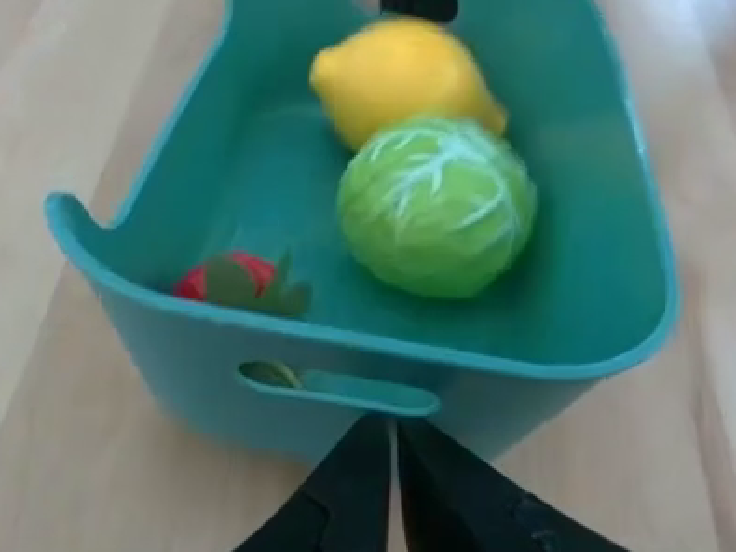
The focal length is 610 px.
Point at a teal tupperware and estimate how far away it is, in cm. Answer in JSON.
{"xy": [479, 364], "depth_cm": 9.1}
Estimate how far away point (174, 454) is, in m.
0.15
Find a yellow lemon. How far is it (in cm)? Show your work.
Position in the image: (397, 73)
Edge pixels: (316, 90), (479, 73)
Apparent size = √((479 − 316)² + (90 − 73)²) = 164 px
Actual size ≈ 4.7 cm
Distance from the camera = focal length × actual size ÷ apparent size = 610 × 4.7 ÷ 164 = 17.5 cm
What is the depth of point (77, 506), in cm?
13.8
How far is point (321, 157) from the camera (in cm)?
19.5
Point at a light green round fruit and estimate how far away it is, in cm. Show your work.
Position in the image: (438, 189)
Edge pixels: (370, 140), (502, 272)
Apparent size = √((502 − 370)² + (272 − 140)²) = 187 px
Actual size ≈ 4.8 cm
Distance from the camera = focal length × actual size ÷ apparent size = 610 × 4.8 ÷ 187 = 15.7 cm
